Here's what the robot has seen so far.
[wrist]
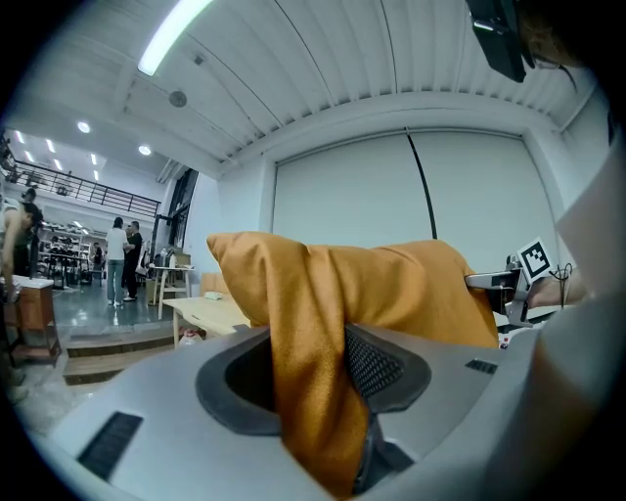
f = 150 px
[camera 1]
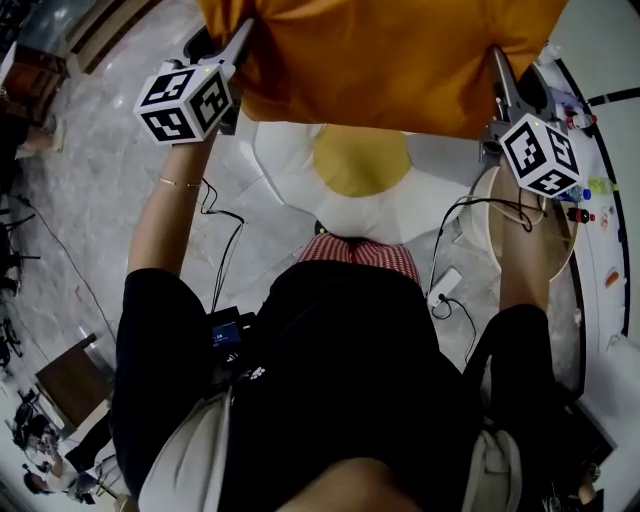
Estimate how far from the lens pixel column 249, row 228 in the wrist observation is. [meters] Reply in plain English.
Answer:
It's about 1.72m away.
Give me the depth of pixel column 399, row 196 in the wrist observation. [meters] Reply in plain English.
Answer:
Pixel column 399, row 196 in the wrist observation sits about 1.25m away.
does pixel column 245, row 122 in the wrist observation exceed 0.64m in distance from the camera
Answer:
yes
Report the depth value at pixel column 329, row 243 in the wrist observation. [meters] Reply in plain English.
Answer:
Its depth is about 1.50m.
